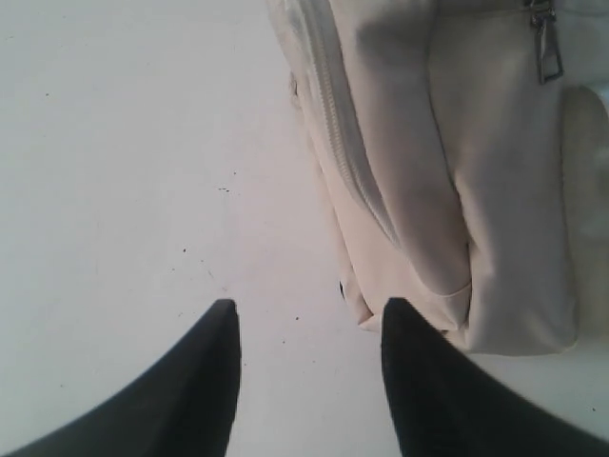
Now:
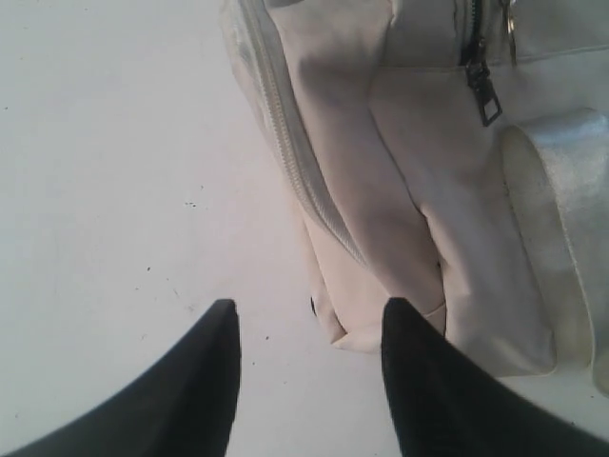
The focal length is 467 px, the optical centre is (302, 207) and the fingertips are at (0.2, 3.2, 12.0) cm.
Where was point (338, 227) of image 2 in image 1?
[375, 203]
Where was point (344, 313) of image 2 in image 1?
[371, 296]
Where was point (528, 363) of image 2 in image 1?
[551, 336]
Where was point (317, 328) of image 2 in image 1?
[345, 310]
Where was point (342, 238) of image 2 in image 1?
[378, 215]
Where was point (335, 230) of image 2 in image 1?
[372, 207]
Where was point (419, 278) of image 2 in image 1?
[447, 257]
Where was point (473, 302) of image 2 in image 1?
[497, 282]
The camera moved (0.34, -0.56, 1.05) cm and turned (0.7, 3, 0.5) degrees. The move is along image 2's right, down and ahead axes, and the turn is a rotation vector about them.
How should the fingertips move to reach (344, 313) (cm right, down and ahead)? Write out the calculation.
Same point in image 1: (371, 296)
Lens distortion: small
Without the rotation = (371, 296) rotated by (-0.7, -3, -0.5) degrees = (347, 301)
Disparity in y = 301 − 313 = -12 px
Pixels from centre = 301 − 207 = 94 px
Depth = (focal length × move down − pixels from centre × move ahead) ÷ disparity = (467 × (-0.56) − 94 × 1.05) ÷ (-12) = (-261.52 − 98.7) ÷ (-12) = -360.22 ÷ (-12) = 30.0 cm
Right of the camera = (x − centre x) × depth ÷ focal length = (344 − 302) × 30.0 ÷ 467 = 2.7 cm
Down from the camera = (y − centre y) × depth ÷ focal length = (313 − 207) × 30.0 ÷ 467 = 6.8 cm
Offset = (right, down, depth) − fingertips = (2.7, 6.8, 30.0) − (0.2, 3.2, 12.0) = (2.5, 3.6, 18.0) cm
Would closing now pinch that exact spot? no
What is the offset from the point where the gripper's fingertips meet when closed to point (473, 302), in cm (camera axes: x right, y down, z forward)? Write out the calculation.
Same point in image 1: (497, 282)
Lens distortion: small
Without the rotation = (497, 282) rotated by (-0.7, -3, -0.5) degrees = (470, 285)
Disparity in y = 285 − 302 = -17 px
Pixels from centre = 285 − 207 = 78 px
Depth = (focal length × move down − pixels from centre × move ahead) ÷ disparity = (467 × (-0.56) − 78 × 1.05) ÷ (-17) = (-261.52 − 81.9) ÷ (-17) = -343.42 ÷ (-17) = 20.2 cm
Right of the camera = (x − centre x) × depth ÷ focal length = (473 − 302) × 20.2 ÷ 467 = 7.4 cm
Down from the camera = (y − centre y) × depth ÷ focal length = (302 − 207) × 20.2 ÷ 467 = 4.1 cm
Offset = (right, down, depth) − fingertips = (7.4, 4.1, 20.2) − (0.2, 3.2, 12.0) = (7.2, 0.9, 8.2) cm
Would closing now pinch that exact spot? no
